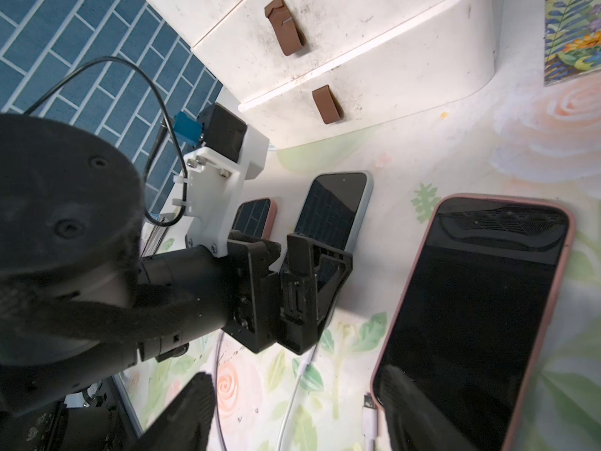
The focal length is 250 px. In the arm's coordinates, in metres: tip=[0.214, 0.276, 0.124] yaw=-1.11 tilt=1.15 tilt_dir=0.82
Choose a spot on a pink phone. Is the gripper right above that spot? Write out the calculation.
Pink phone: pixel (462, 348)
Where the gripper would land: (398, 394)
Error right in the image ~ 0.046 m
Error up in the image ~ 0.022 m
Image right, in the arm's axes = (cos(yaw), sin(yaw)) = (cos(-1.11), sin(-1.11)) = (0.445, -0.896)
Image up, in the arm's axes = (-sin(yaw), cos(yaw)) = (0.896, 0.445)
Move = error right * image right + error up * image up = 0.046 * (0.445, -0.896) + 0.022 * (0.896, 0.445) = (0.040, -0.031) m
Goal = tip + move = (0.214, 0.276) + (0.040, -0.031) = (0.254, 0.245) m
Length of the move = sqrt(0.040**2 + (-0.031)**2) = 0.051 m
Lined up (within 0.02 m)? 0.051 >= 0.02, so no
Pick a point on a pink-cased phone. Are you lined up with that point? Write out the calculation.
Pink-cased phone: pixel (535, 202)
Where the gripper would land: (398, 394)
Error right in the image ~ 0.108 m
Error up in the image ~ 0.095 m
Image right, in the arm's axes = (cos(yaw), sin(yaw)) = (cos(-1.11), sin(-1.11)) = (0.445, -0.896)
Image up, in the arm's axes = (-sin(yaw), cos(yaw)) = (0.896, 0.445)
Move = error right * image right + error up * image up = 0.108 * (0.445, -0.896) + 0.095 * (0.896, 0.445) = (0.133, -0.054) m
Goal = tip + move = (0.214, 0.276) + (0.133, -0.054) = (0.347, 0.222) m
Length of the move = sqrt(0.133**2 + (-0.054)**2) = 0.144 m
Lined up (within 0.02 m)? 0.144 >= 0.02, so no
